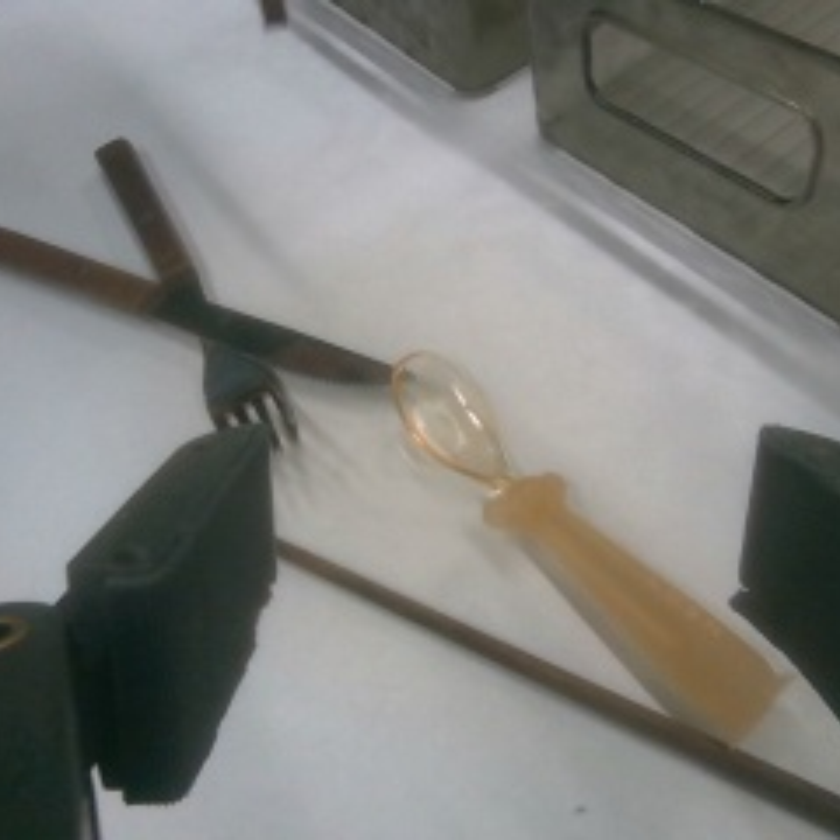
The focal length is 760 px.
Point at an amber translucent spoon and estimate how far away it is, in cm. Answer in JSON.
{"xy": [694, 666], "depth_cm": 17.3}
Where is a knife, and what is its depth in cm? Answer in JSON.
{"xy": [12, 250], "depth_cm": 29.7}
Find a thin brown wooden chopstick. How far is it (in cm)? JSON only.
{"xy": [771, 782], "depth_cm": 16.1}
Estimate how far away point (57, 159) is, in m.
0.34
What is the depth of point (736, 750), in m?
0.17
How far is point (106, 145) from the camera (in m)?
0.33
